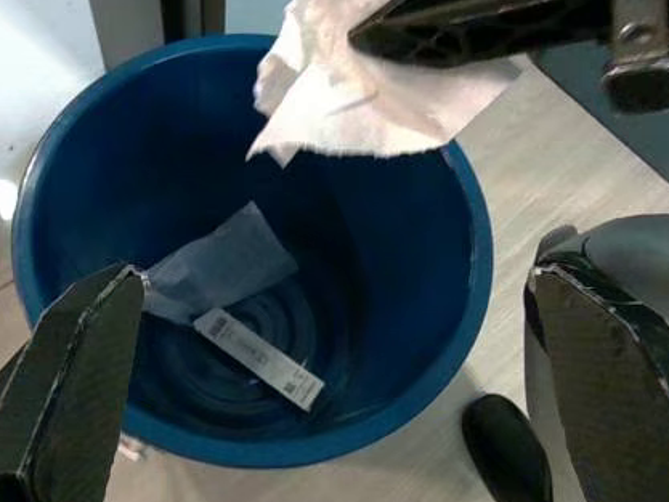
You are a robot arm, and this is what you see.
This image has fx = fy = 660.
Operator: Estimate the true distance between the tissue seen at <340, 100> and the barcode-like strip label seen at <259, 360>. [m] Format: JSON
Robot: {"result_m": 0.440}
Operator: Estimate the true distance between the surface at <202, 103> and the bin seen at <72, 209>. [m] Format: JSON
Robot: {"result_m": 0.129}
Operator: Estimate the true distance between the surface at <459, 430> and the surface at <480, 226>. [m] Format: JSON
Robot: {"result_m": 0.332}
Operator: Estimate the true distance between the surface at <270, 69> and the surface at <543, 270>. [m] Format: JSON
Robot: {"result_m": 0.129}
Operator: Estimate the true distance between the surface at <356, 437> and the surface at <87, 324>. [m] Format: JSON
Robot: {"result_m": 0.295}
